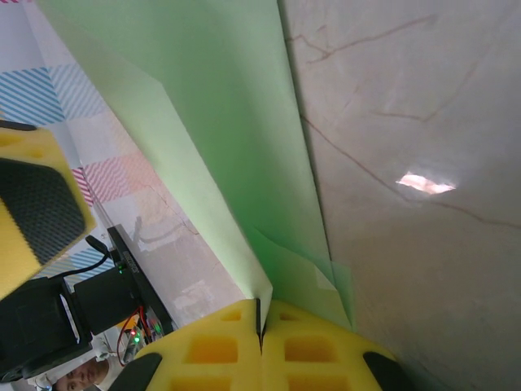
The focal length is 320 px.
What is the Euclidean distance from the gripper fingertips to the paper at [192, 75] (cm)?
6.7 centimetres
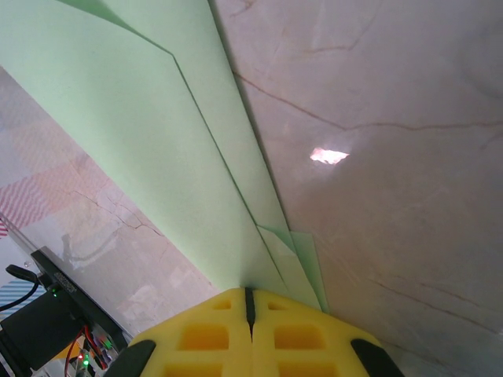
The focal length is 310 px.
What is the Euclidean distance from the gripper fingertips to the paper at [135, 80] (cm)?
7.0 centimetres
